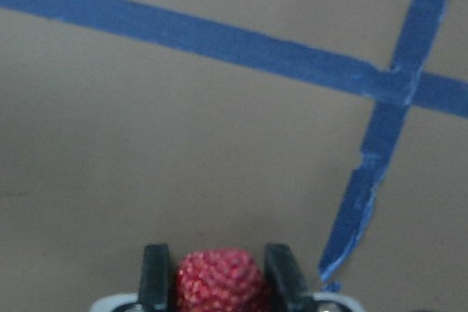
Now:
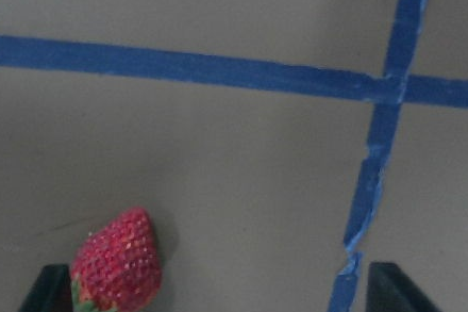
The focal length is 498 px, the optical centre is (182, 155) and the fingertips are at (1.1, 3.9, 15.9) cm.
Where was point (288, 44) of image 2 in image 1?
[279, 13]
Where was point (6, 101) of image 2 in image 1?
out of view
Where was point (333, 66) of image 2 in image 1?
[330, 48]
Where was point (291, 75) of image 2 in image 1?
[278, 51]
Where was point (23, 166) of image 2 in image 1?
out of view
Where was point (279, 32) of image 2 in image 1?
out of view
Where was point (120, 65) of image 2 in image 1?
[74, 11]
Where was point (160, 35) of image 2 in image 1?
out of view
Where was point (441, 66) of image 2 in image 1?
[463, 66]
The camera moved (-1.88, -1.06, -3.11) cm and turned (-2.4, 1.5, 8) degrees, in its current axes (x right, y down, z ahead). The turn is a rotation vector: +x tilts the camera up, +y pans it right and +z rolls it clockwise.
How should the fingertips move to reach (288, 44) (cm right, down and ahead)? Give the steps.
Same point in image 1: (279, 13)
Lens distortion: small
Corrected for the turn = (279, 13) rotated by (2.4, -1.5, -8) degrees = (244, -21)
Parallax in y = -21 - 44 = -65 px
Pixels from centre = -21 - 155 = -176 px
Depth = (focal length × move down - pixels from centre × move ahead) / parallax = (498 × (-1.06) - (-176) × (-3.11)) / (-65) = (-527.88 - 547.36) / (-65) = -1075.24 / (-65) = 16.5 cm
Right of the camera = (x - centre x) × depth / focal length = (288 - 182) × 16.5 / 498 = 3.5 cm
Down from the camera = (y - centre y) × depth / focal length = (44 - 155) × 16.5 / 498 = -3.7 cm
From the fingertips = (right, down, depth) - fingertips = (3.5, -3.7, 16.5) - (1.1, 3.9, 15.9) = (2.4, -7.6, 0.6) cm
Would the fingertips close on that exact spot? no
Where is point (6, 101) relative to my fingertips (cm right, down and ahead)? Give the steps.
Same point in image 1: out of view, so can't triangulate
Depth by eye ≈ 16.8 cm
Right of the camera = (x - centre x) × depth / focal length = (6 - 182) × 16.8 / 498 = -5.9 cm
Down from the camera = (y - centre y) × depth / focal length = (101 - 155) × 16.8 / 498 = -1.8 cm
From the fingertips = (right, down, depth) - fingertips = (-5.9, -1.8, 16.8) - (1.1, 3.9, 15.9) = (-7.0, -5.7, 0.9) cm
Would the fingertips close on that exact spot? no
